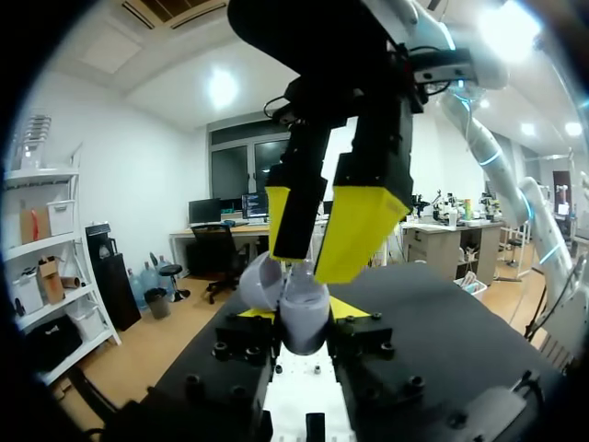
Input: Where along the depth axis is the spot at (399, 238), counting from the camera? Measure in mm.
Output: 2029 millimeters
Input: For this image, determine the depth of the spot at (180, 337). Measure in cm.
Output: 117.3 centimeters
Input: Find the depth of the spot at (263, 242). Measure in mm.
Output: 2332 millimeters
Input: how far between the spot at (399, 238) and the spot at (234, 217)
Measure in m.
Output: 2.322 meters
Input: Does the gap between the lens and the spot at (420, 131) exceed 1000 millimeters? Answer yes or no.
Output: yes
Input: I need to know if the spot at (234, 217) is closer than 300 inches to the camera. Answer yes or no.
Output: yes
